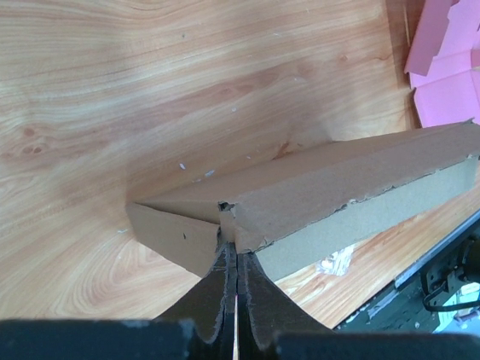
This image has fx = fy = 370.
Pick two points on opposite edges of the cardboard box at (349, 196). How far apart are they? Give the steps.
Real span ≈ 20.1 cm
Opposite edges: (160, 253), (476, 159)
Span in pixels = sqrt((476 - 160)^2 + (253 - 159)^2) = 330 px
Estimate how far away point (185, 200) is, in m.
0.192
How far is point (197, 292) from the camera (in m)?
0.095
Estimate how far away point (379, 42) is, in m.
0.371
